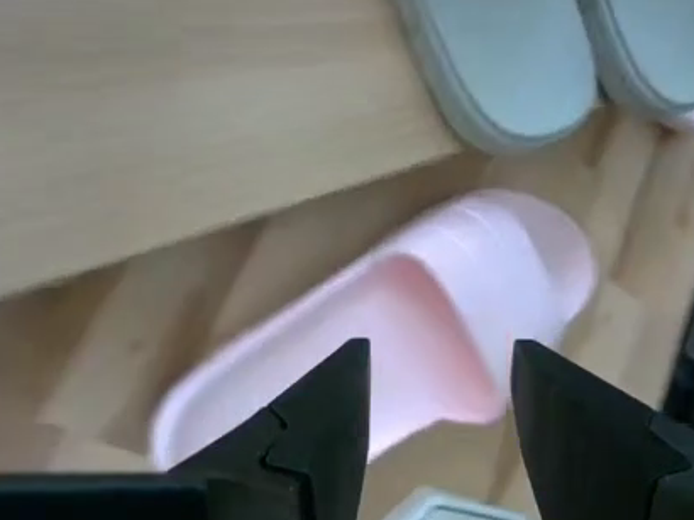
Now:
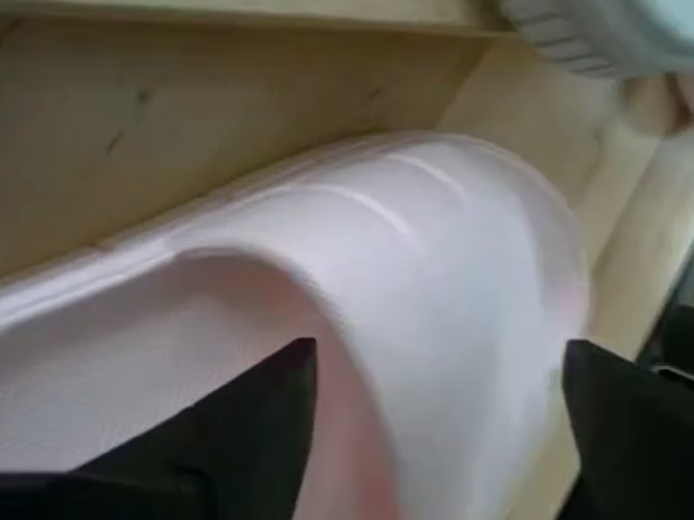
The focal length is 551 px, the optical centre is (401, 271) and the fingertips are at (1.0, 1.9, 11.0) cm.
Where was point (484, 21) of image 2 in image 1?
[461, 143]
